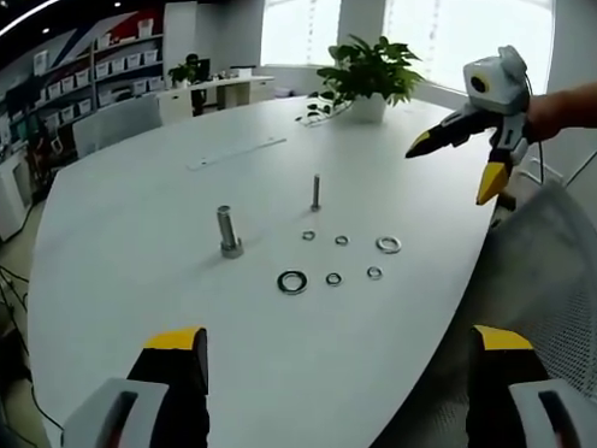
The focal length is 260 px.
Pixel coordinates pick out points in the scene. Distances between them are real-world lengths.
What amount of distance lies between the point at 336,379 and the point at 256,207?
294 millimetres

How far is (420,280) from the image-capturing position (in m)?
0.28

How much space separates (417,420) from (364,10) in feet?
10.86

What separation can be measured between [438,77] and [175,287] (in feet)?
8.73

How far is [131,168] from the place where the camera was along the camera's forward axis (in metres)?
0.59

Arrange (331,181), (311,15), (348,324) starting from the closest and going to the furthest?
(348,324)
(331,181)
(311,15)

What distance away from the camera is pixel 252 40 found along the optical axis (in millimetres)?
3479

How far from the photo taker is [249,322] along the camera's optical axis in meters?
0.24

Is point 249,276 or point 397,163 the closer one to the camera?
point 249,276

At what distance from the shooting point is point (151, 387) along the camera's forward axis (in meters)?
0.18

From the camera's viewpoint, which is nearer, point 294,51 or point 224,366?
point 224,366

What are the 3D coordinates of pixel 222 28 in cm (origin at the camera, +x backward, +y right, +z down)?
(-378.6, -165.6, -381.0)

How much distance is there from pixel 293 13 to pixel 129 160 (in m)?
3.61

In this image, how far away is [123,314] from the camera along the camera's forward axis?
0.781 feet

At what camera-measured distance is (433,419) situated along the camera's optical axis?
0.15m

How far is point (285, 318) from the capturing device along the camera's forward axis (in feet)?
0.82

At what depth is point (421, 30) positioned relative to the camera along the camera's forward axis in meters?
1.78

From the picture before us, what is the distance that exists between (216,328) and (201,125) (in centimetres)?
87.2

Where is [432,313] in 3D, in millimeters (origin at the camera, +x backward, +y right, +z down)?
(-243, 147, 102)

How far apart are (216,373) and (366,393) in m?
0.14

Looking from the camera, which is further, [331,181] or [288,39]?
[288,39]

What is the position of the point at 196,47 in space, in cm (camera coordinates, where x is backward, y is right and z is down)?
(-370.6, -204.6, -328.0)

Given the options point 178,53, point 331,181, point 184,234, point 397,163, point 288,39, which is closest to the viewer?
point 184,234
